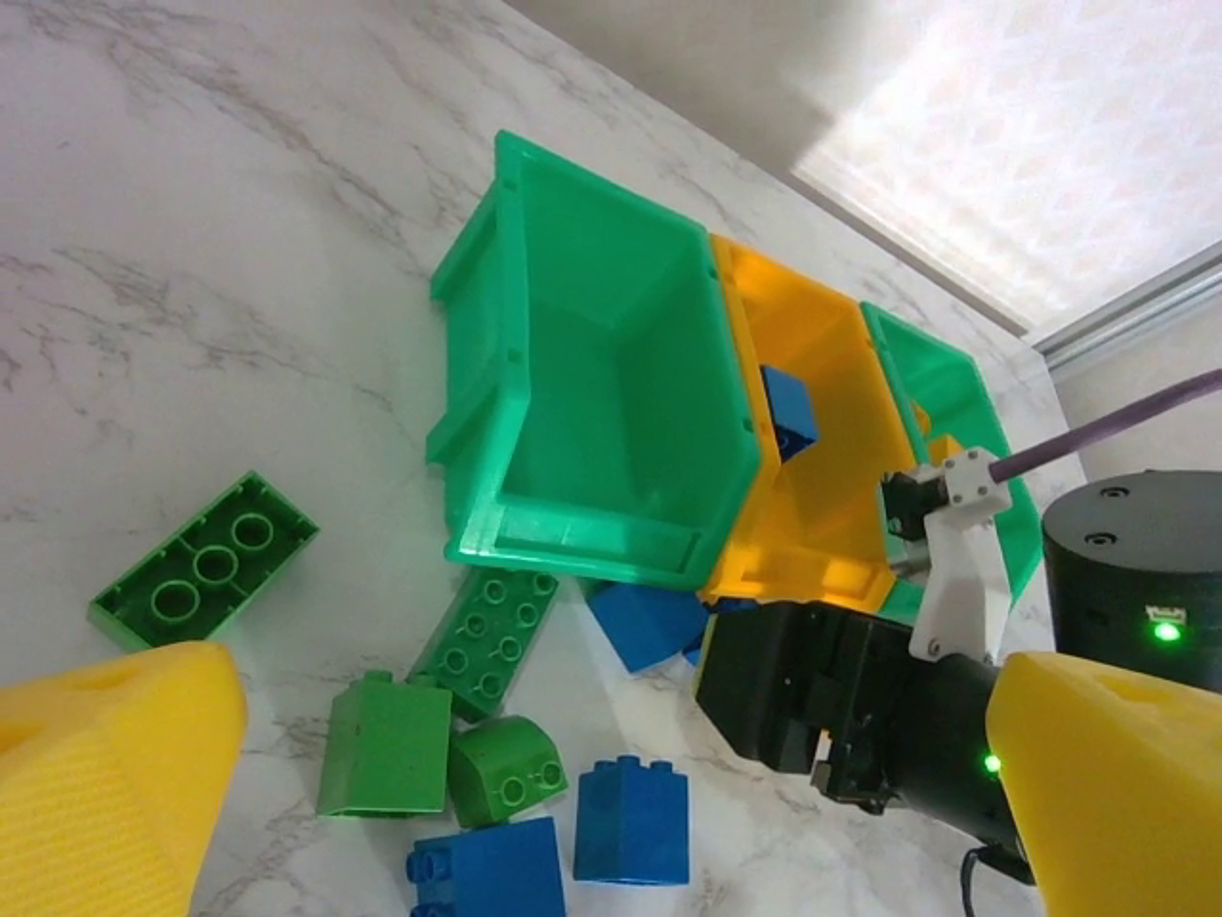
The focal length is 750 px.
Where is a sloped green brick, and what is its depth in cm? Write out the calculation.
Position in the image: (386, 746)
Opposite edges: (380, 815), (391, 674)
Apparent span = √((391 - 380)² + (815 - 674)²) = 141 px
Actual span ≈ 4.4 cm
Depth = focal length · actual span / apparent span = 750 · 4.4 / 141 = 23.4 cm
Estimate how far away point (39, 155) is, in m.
0.284
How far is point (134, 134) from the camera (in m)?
0.311
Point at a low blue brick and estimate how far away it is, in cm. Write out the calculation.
Position in the image: (487, 875)
Opposite edges: (409, 879), (559, 865)
Apparent span = √((559 - 409)² + (879 - 865)²) = 151 px
Actual span ≈ 4.9 cm
Depth = focal length · actual span / apparent span = 750 · 4.9 / 151 = 24.3 cm
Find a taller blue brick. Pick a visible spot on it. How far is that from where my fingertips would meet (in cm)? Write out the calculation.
Where the fingertips would meet: at (616, 688), depth ≈ 9.5 cm
Taller blue brick: at (632, 822), depth ≈ 27.2 cm
Forward = object depth - fingertip depth = 27.2 - 9.5 = 17.7 cm
Right of the fingertips ≈ 0.8 cm
Down from the fingertips ≈ 10.5 cm
Distance = √(forward² + right² + down²) = √(17.7² + 0.8² + 10.5²) = 20.6 cm
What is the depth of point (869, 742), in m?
0.251
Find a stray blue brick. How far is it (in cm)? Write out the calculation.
Position in the image: (787, 411)
Opposite edges: (782, 371), (801, 449)
Apparent span = √((801 - 782)² + (449 - 371)²) = 80 px
Actual span ≈ 4.3 cm
Depth = focal length · actual span / apparent span = 750 · 4.3 / 80 = 40.3 cm
